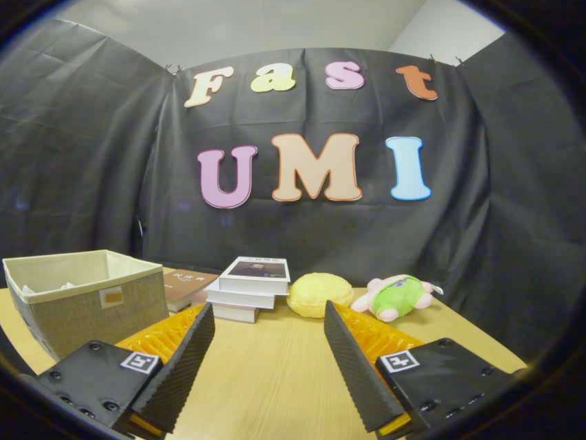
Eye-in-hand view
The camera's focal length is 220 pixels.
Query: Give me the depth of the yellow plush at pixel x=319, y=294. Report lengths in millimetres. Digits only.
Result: 481
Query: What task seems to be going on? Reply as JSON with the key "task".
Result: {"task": "using a two-fingered gripper to handle items on a table"}
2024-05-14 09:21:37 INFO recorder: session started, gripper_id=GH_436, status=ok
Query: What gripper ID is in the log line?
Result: GH_436
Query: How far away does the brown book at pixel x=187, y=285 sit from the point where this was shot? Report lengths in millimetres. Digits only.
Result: 554
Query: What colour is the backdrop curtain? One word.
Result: Black
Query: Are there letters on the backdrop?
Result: Yes, there are.
